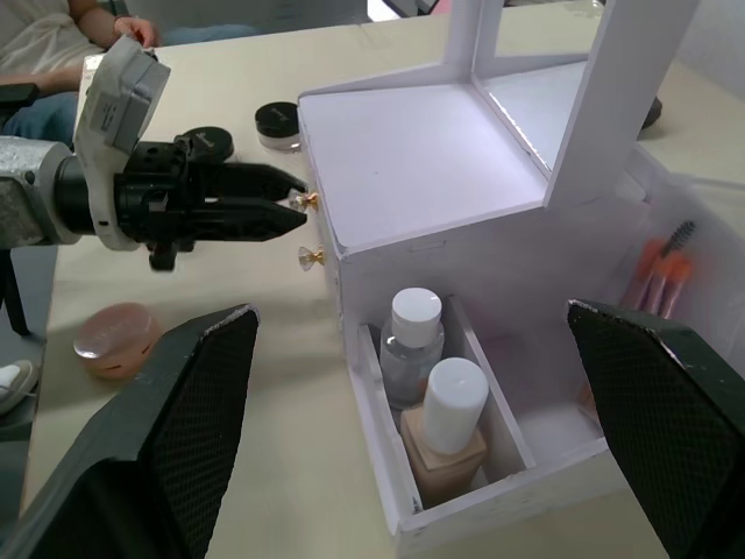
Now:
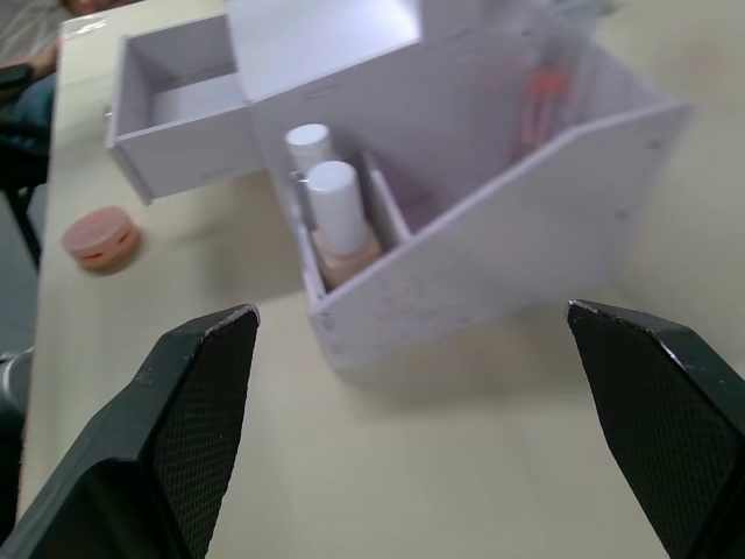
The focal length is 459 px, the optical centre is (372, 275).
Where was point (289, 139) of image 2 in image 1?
[394, 306]
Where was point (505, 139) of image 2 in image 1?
[597, 295]
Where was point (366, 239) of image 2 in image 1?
[472, 437]
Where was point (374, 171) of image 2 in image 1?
[468, 331]
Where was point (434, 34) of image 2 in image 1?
[561, 201]
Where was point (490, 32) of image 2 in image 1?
[615, 199]
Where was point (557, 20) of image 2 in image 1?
[690, 199]
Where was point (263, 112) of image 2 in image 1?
[358, 261]
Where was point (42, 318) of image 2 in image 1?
[39, 441]
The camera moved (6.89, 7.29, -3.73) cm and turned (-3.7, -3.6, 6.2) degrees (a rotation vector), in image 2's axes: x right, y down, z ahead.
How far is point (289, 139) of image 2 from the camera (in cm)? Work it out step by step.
Match in image 1: (394, 306)
Lens distortion: small
Without the rotation = (394, 306) rotated by (3.7, 3.6, -6.2) degrees = (425, 272)
Shift in x = 425 - 289 = 136 px
Pixels from centre = 425 - 372 = 53 px
Depth = (focal length · move right - pixels from centre · move ahead) / shift = (459 · 6.89 - 53 · (-3.73)) / 136 = (3162.51 - (-197.69)) / 136 = 3360.2 / 136 = 24.7 cm
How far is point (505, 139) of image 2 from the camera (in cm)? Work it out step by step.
Match in image 1: (597, 295)
Lens distortion: small
Without the rotation = (597, 295) rotated by (3.7, 3.6, -6.2) degrees = (633, 239)
Shift in x = 633 - 505 = 128 px
Pixels from centre = 633 - 372 = 261 px
Depth = (focal length · move right - pixels from centre · move ahead) / shift = (459 · 6.89 - 261 · (-3.73)) / 128 = (3162.51 - (-973.53)) / 128 = 4136.04 / 128 = 32.3 cm
